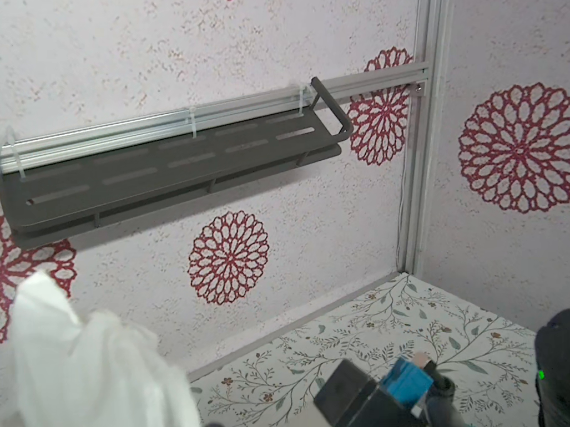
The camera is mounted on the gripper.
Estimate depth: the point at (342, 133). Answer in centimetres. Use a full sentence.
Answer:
The camera sees the point at (342, 133) at a depth of 59.0cm.
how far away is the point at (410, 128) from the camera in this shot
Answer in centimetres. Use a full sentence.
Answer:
Seen from the camera, the point at (410, 128) lies at a depth of 86.7cm.
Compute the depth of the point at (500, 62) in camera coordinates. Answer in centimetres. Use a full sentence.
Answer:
The z-distance from the camera to the point at (500, 62) is 74.4cm.
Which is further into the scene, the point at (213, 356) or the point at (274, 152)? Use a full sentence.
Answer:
For the point at (213, 356) versus the point at (274, 152), the deeper object is the point at (213, 356).
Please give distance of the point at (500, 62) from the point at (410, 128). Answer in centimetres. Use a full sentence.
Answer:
The point at (500, 62) and the point at (410, 128) are 17.7cm apart.
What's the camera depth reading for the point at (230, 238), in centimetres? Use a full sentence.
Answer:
In this image, the depth of the point at (230, 238) is roughly 65.8cm.
